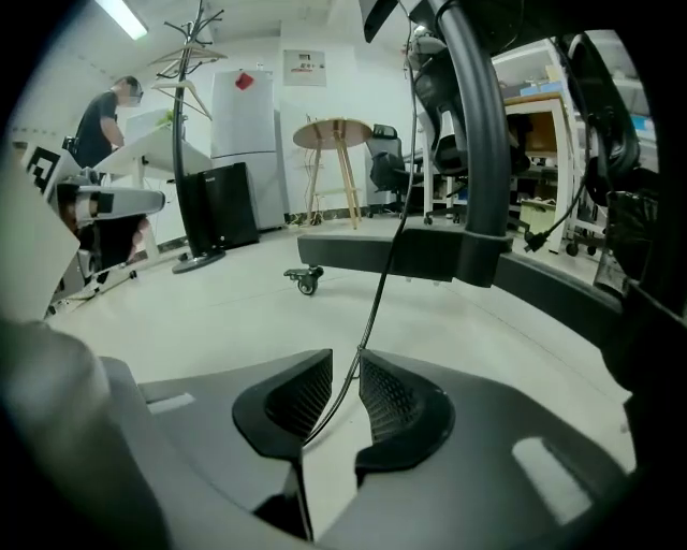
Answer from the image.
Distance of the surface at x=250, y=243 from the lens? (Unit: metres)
0.918 metres.
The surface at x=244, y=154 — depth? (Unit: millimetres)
Depth: 972 millimetres.
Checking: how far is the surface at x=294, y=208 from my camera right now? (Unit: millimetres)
I'd estimate 1598 millimetres.
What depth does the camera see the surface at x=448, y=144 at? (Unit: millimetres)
Maybe 635 millimetres.
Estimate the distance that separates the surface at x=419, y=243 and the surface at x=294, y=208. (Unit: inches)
Approximately 66.0 inches.
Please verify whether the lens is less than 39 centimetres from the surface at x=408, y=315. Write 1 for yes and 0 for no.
1
